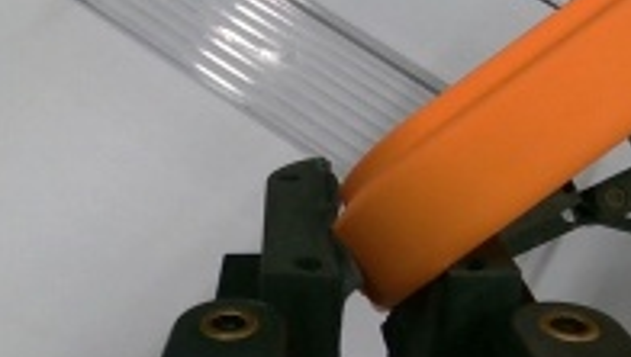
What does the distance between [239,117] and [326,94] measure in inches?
1.93

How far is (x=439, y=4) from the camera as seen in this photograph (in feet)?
1.42

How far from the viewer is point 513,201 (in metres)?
0.09

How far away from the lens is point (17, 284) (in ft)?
0.86

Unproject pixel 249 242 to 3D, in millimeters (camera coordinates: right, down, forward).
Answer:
(-28, 28, 298)

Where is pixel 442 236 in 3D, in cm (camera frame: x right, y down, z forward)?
(1.6, 0.7, 8.7)

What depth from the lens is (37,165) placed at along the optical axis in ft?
0.98

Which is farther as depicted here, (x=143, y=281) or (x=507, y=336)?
(x=143, y=281)

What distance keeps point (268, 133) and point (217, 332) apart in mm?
266

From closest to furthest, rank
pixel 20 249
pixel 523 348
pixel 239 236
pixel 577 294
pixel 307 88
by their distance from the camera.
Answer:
pixel 523 348 → pixel 20 249 → pixel 239 236 → pixel 577 294 → pixel 307 88

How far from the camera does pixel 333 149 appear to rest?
1.112 ft

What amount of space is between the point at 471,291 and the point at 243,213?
0.23 m

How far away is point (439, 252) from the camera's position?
8.7 centimetres

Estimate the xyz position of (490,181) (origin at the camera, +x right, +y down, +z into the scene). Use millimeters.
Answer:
(21, 0, 85)

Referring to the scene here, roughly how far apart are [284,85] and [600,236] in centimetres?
17.6

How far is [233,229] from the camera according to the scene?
0.30 m

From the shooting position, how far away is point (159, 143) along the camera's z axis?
1.049 ft

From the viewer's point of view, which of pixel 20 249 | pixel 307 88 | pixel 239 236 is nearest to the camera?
pixel 20 249

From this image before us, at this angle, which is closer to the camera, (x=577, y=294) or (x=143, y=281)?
(x=143, y=281)

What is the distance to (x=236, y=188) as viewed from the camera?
1.032ft

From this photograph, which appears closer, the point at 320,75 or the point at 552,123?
the point at 552,123

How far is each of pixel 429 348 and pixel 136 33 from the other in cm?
30.4
